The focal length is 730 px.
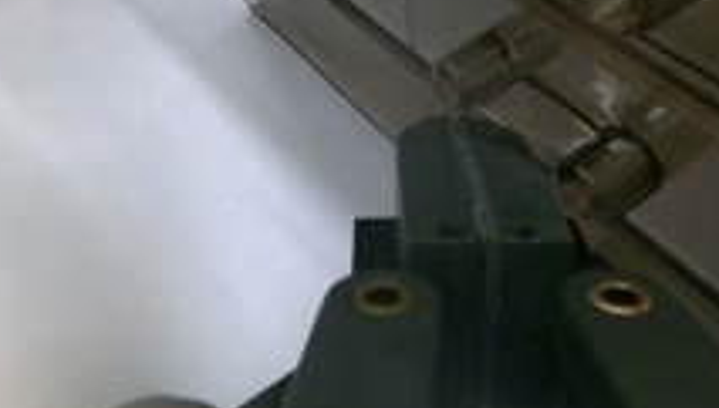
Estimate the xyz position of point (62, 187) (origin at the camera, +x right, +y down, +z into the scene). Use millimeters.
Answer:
(-71, -4, 178)

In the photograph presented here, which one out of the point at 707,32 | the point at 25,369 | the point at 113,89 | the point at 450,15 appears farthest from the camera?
the point at 113,89

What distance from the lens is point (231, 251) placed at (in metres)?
0.160

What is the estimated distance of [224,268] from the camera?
0.157 metres

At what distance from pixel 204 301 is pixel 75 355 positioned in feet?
0.089

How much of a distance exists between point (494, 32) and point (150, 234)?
10.3 centimetres

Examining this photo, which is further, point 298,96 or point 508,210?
point 298,96

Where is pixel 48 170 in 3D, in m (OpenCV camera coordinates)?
(-0.076, -0.009, 0.182)

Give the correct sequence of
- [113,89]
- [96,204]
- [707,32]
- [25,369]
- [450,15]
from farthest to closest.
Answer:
[113,89]
[96,204]
[25,369]
[450,15]
[707,32]

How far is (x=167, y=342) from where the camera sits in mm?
150

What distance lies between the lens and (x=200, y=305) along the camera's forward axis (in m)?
0.153

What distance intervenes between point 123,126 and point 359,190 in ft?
0.218

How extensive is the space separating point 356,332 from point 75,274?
0.376 feet

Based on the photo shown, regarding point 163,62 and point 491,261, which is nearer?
point 491,261

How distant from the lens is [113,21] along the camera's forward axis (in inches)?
8.33

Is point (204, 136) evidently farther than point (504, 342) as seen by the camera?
Yes

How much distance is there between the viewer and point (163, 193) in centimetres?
17.2

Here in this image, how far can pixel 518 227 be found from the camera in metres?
0.077

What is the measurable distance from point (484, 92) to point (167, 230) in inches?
3.66

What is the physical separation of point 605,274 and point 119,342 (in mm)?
110

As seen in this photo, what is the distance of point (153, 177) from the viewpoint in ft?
0.575

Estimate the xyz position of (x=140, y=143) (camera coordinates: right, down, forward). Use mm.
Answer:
(-54, -15, 182)

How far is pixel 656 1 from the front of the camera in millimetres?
65
